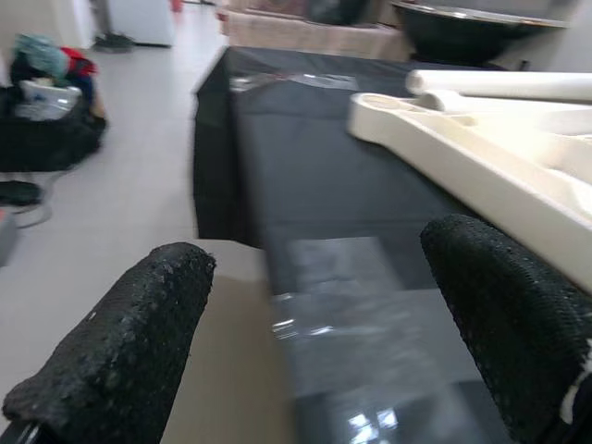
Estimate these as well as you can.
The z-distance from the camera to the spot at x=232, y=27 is 1097 mm.
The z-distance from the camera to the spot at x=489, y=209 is 301 mm.
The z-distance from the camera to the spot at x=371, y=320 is 202 mm.
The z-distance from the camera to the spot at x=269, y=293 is 216 mm.
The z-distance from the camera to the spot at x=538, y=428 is 62 mm.
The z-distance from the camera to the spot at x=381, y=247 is 259 mm.
